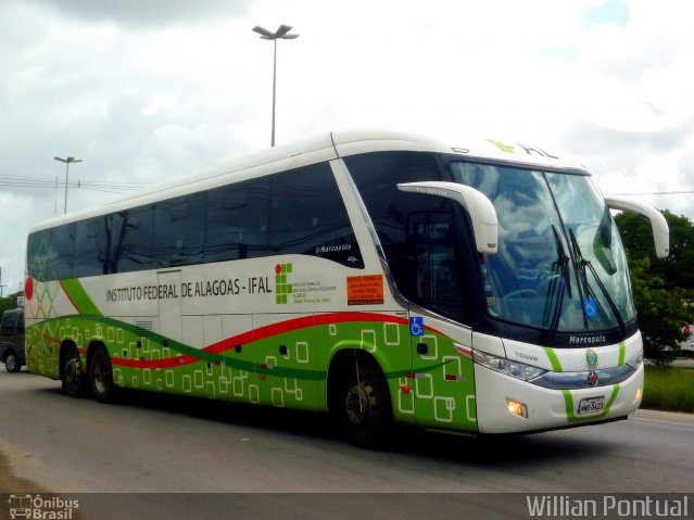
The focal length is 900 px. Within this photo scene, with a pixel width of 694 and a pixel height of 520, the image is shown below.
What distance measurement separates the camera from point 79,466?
9.76 m

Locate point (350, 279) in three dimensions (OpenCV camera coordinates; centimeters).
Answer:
(4, 22, 1020)

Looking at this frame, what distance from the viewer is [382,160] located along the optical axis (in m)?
9.86

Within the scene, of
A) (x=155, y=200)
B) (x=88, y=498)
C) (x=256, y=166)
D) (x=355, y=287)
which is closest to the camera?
(x=88, y=498)

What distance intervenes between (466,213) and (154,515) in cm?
402

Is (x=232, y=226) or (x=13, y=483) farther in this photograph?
(x=232, y=226)

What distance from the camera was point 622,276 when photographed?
9.80 m

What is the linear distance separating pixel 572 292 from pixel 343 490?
3.09 meters

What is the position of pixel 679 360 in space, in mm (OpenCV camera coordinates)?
(15583, 4736, 42303)

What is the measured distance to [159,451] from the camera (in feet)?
35.0

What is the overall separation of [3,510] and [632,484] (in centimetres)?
546

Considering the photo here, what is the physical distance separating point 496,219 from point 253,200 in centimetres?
458

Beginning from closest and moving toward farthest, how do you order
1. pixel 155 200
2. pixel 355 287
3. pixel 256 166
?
1. pixel 355 287
2. pixel 256 166
3. pixel 155 200

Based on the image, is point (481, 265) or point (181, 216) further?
point (181, 216)

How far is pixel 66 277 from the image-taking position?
17.8m

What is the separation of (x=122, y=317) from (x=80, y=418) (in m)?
2.08

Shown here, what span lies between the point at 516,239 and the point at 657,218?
2.13 metres

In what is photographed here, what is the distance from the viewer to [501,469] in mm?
8890

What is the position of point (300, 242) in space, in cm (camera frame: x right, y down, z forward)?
(-57, -21, 1104)

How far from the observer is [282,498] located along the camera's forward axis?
7778mm

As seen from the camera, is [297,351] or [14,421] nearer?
[297,351]

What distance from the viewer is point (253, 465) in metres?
9.52

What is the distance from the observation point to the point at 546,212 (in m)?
9.44
